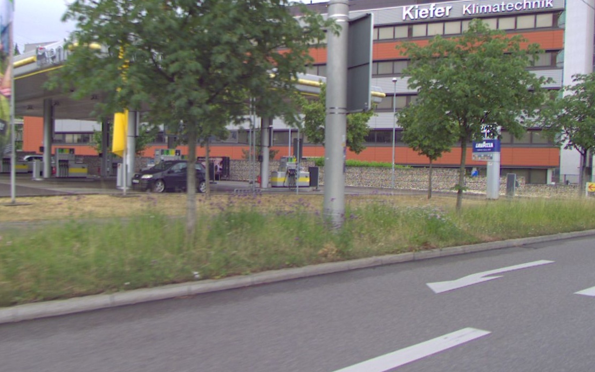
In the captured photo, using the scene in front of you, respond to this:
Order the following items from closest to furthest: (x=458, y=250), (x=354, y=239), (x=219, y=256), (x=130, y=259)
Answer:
(x=130, y=259), (x=219, y=256), (x=354, y=239), (x=458, y=250)

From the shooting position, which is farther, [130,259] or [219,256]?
[219,256]

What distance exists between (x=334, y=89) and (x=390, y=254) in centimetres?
364

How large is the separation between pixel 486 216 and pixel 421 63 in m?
4.64

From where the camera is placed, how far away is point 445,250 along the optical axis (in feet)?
39.4

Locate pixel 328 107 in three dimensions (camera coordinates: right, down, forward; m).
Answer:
(0.64, -1.65, 12.05)

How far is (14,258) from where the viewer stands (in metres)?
6.16

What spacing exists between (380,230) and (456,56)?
19.0 feet

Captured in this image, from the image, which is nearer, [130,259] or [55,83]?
[130,259]

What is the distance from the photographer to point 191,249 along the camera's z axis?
839cm

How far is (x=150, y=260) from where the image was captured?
7.33m

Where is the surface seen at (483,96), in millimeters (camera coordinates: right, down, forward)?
(4617, -2185, 14570)

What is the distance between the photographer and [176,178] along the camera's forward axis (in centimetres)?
2364

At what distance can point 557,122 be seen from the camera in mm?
22747

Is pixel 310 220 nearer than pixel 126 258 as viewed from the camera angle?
No

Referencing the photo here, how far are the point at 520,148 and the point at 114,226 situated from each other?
5983 cm

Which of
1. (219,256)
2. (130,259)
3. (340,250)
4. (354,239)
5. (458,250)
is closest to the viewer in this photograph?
(130,259)

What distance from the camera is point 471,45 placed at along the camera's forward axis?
16033 mm

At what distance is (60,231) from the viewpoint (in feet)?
26.8

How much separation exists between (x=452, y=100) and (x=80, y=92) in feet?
34.3

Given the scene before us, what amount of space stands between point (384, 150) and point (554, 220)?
4808cm

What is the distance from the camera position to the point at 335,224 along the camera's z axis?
9.79 m

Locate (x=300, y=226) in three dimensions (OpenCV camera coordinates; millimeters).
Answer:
(22, 763, 10642)
